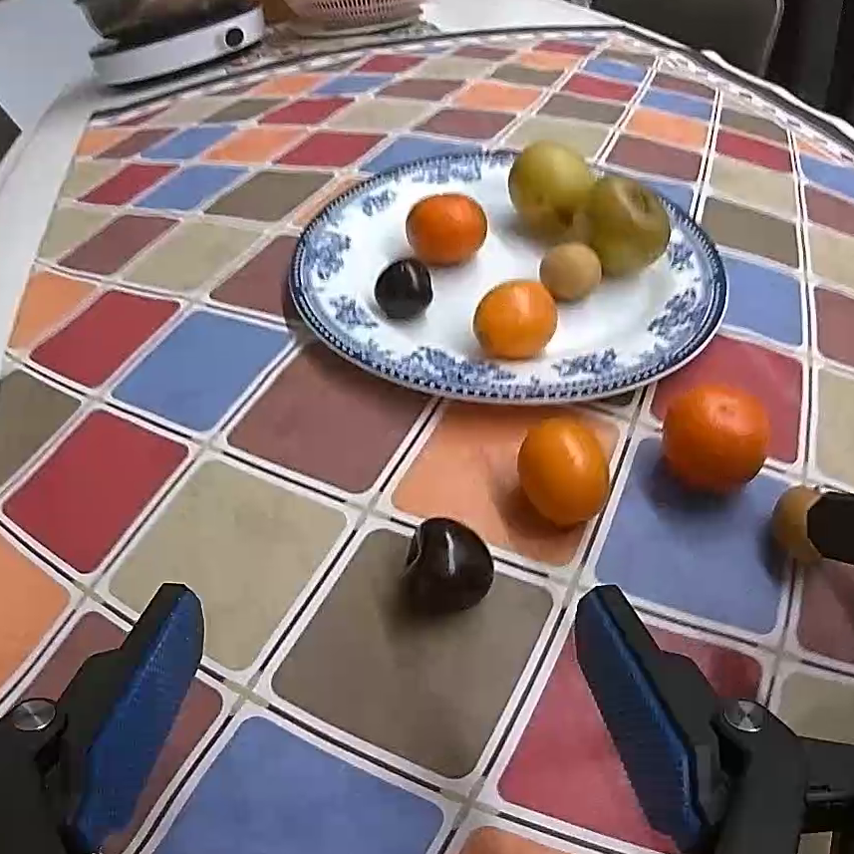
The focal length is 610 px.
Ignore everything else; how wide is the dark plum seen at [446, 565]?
about 2.7 cm
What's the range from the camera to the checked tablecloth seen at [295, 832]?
about 14.3 cm
